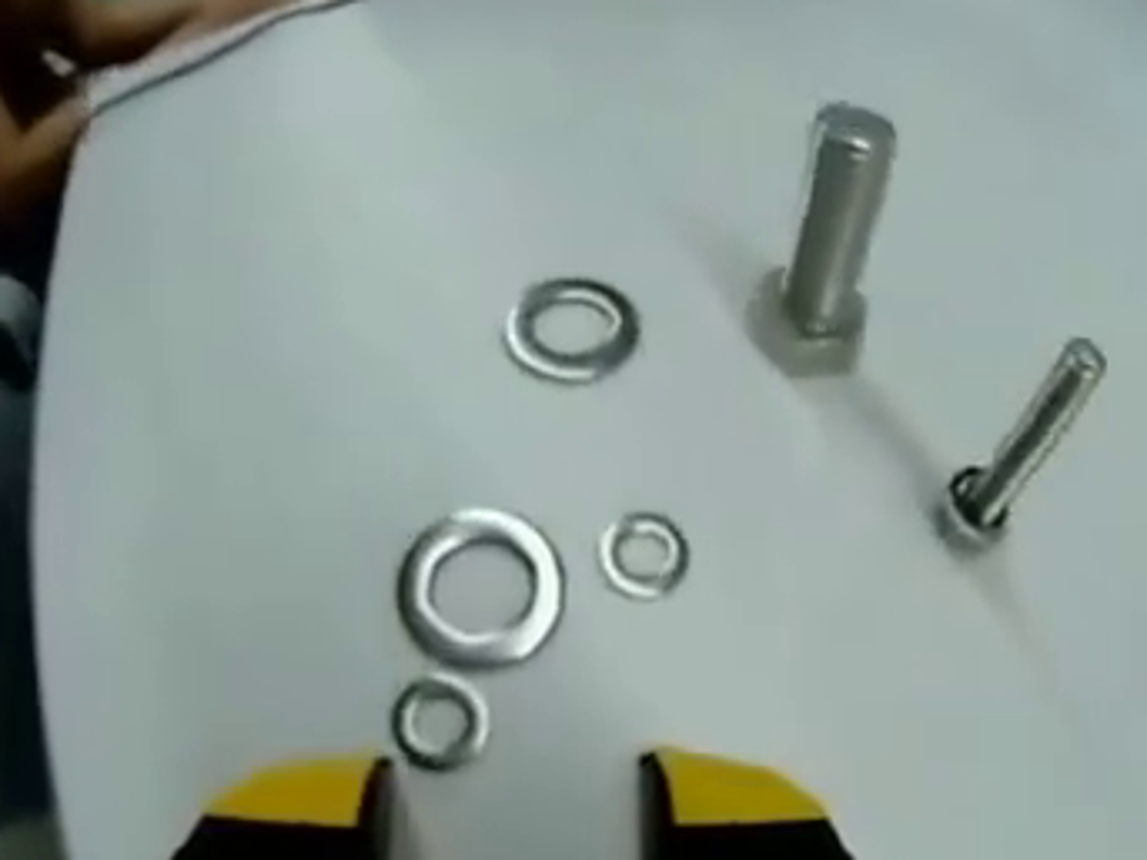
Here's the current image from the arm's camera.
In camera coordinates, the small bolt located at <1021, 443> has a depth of 11 cm.
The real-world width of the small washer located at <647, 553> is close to 2 cm.
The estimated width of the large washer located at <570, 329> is 4 cm.
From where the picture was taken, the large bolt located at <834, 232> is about 14 cm away.
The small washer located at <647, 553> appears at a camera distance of 15 cm.
